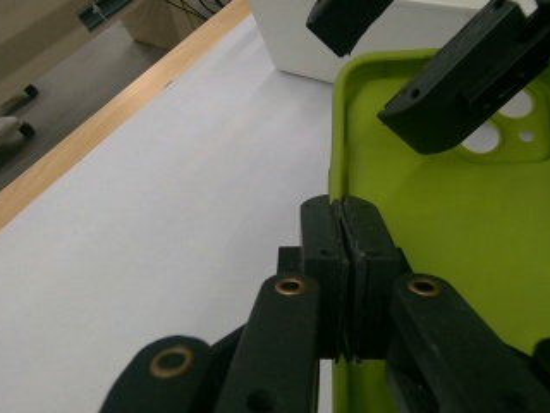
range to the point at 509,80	8 cm.
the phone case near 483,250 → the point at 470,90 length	4 cm.
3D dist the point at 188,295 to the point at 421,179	21 cm.
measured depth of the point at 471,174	10 cm.
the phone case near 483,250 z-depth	9 cm.
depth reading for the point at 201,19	155 cm.
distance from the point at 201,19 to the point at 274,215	152 cm.
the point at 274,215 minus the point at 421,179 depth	19 cm.
